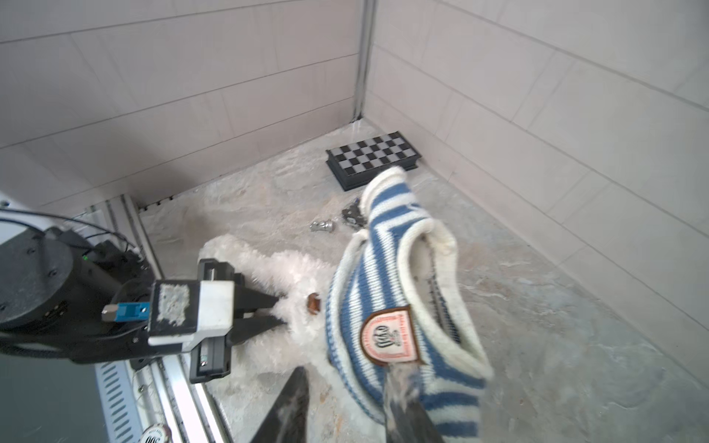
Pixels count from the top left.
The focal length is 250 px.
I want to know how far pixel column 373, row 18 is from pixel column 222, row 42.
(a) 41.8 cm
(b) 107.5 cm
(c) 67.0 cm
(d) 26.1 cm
a
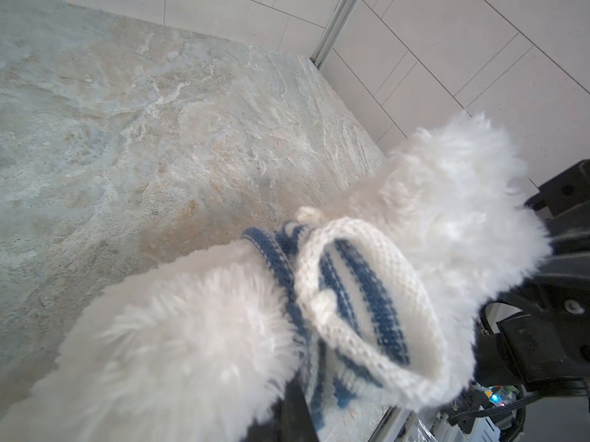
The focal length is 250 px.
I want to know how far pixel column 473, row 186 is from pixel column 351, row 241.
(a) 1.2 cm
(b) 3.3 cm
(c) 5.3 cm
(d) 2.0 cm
c
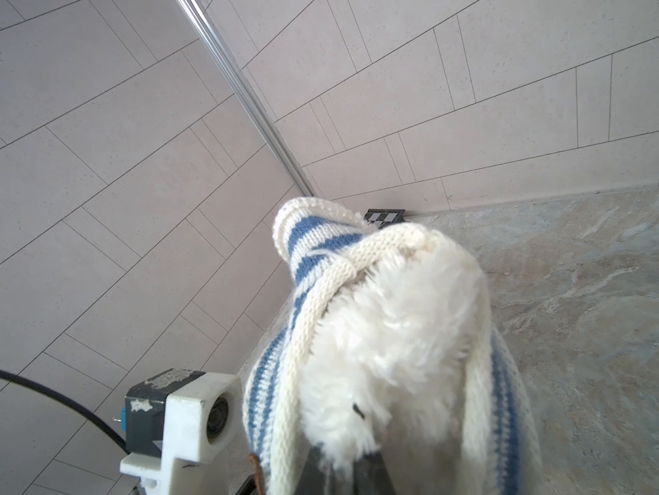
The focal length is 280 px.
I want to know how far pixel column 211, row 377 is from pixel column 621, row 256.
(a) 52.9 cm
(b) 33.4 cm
a
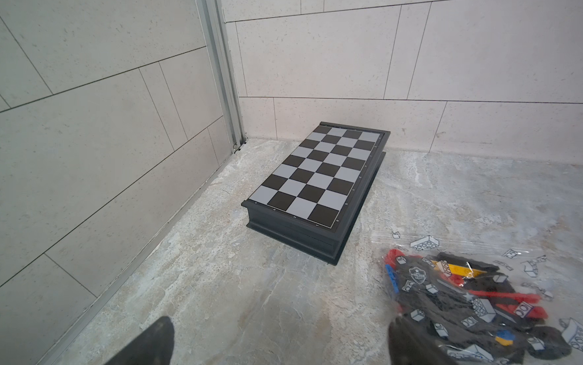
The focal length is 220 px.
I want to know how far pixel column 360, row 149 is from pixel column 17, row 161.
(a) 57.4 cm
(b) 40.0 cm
b
